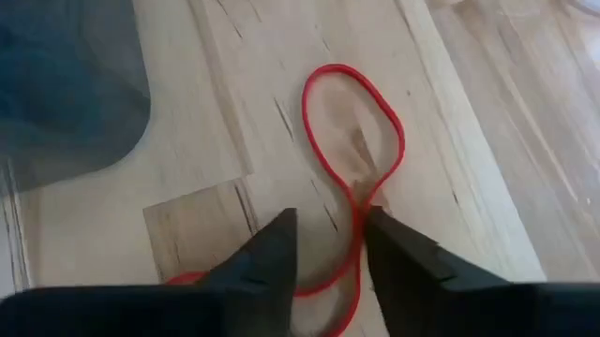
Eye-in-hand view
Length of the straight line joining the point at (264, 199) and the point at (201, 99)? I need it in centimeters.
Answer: 4.6 centimeters
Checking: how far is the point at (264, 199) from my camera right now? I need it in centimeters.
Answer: 11.1 centimeters
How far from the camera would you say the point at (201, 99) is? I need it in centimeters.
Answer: 11.8 centimeters
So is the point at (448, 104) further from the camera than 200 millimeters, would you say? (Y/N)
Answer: N
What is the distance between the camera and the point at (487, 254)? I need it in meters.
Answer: 0.107 meters
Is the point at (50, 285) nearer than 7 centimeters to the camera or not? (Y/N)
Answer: N
